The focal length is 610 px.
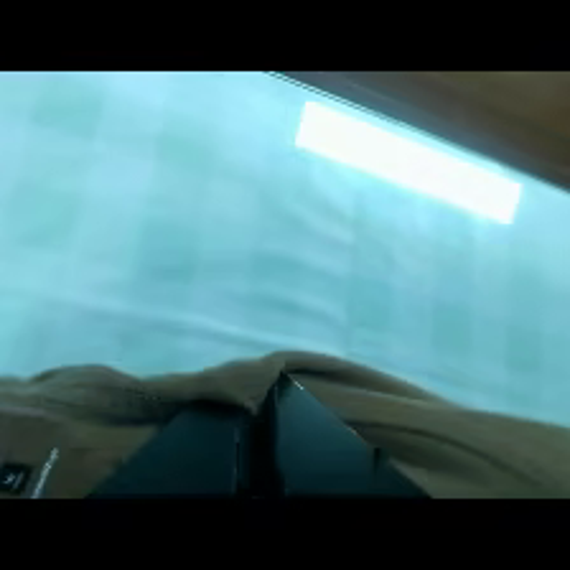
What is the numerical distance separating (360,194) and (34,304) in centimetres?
25.2

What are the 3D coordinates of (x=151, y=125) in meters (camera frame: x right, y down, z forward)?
(-0.076, -0.113, 0.409)

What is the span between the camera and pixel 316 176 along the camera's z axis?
0.458 metres

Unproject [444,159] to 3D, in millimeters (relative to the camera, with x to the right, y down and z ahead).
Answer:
(151, -115, 518)

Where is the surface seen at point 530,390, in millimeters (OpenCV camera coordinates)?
(218, 79, 504)

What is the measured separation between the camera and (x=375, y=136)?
490 mm

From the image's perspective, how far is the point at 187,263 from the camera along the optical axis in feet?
1.307

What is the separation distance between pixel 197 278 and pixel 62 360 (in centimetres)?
9.9

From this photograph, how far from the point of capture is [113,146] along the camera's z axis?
395 mm

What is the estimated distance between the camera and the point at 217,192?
0.419 metres

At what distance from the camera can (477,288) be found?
50.3 centimetres

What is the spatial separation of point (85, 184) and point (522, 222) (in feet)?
1.239

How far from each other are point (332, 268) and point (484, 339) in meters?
0.149

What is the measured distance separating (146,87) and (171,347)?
0.177 metres

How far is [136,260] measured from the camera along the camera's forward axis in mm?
384

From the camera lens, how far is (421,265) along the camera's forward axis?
482 millimetres

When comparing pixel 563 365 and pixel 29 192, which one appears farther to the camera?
pixel 563 365

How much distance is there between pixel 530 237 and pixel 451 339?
0.458ft

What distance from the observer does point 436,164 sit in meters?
0.513
